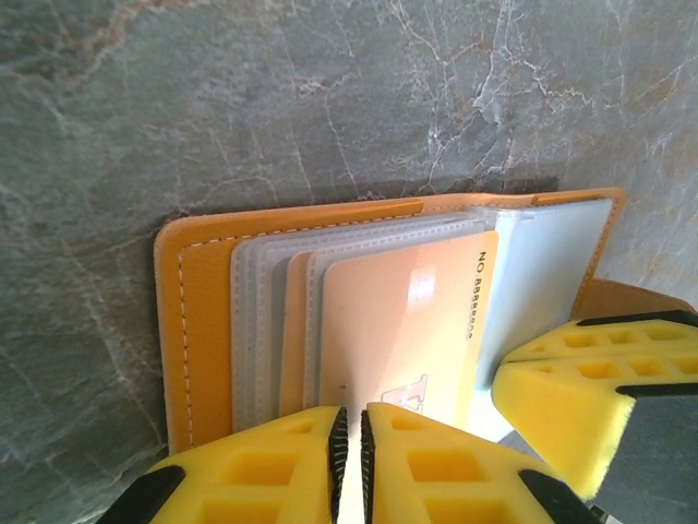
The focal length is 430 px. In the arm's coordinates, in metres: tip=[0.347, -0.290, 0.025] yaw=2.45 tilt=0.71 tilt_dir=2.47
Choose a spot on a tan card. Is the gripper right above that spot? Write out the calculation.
Tan card: pixel (404, 310)
Spot straight below the gripper: (344, 418)
Gap right in the image ~ 0.017 m
Gap up in the image ~ 0.020 m
Image right, in the arm's axes = (cos(yaw), sin(yaw)) = (cos(2.45), sin(2.45)) = (-0.770, 0.638)
Image up, in the arm's axes = (-sin(yaw), cos(yaw)) = (-0.638, -0.770)
Move = gap right * image right + gap up * image up = 0.017 * (-0.770, 0.638) + 0.020 * (-0.638, -0.770) = (-0.026, -0.005) m
New position = tip + move = (0.347, -0.290) + (-0.026, -0.005) = (0.321, -0.295) m
Length of the move = sqrt((-0.026)**2 + (-0.005)**2) = 0.026 m
Lined up (within 0.02 m)? 0.026 >= 0.02, so no
